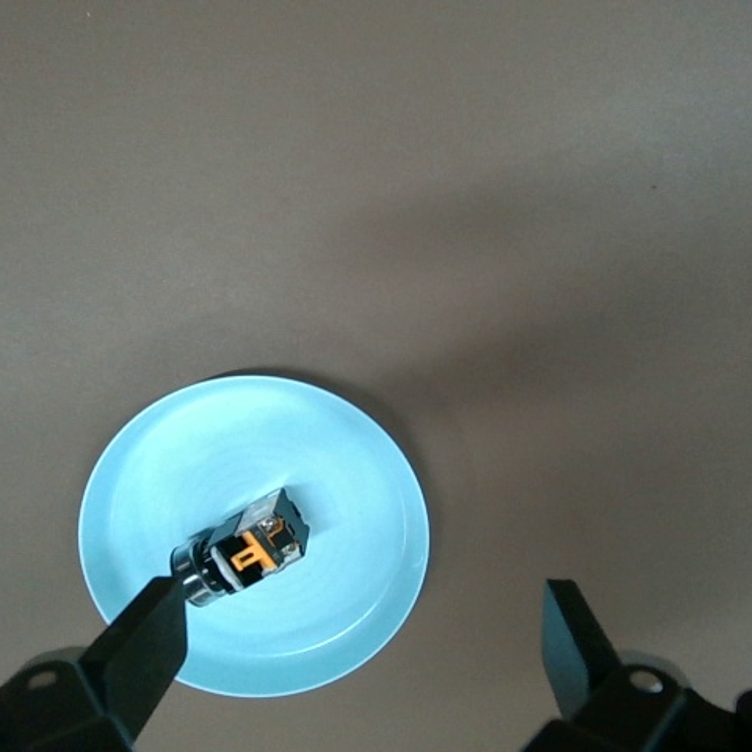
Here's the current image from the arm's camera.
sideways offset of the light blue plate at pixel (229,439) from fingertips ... 3.2 inches to the left
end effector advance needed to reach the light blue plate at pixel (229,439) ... 6.2 inches
